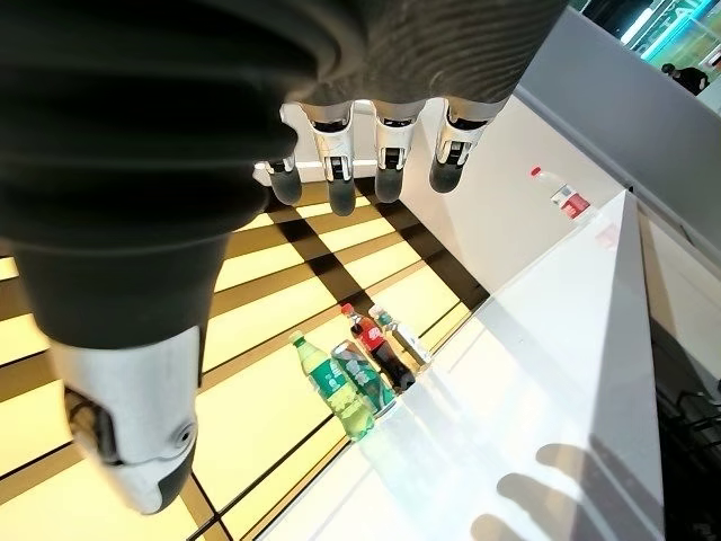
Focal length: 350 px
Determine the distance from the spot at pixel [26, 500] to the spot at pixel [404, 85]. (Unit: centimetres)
Roughly 73.3 centimetres.
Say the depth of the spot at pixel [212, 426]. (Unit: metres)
Roughly 0.653 metres.
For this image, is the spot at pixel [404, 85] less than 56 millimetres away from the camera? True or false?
False.
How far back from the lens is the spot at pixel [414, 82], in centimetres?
Roughly 8.8 centimetres.
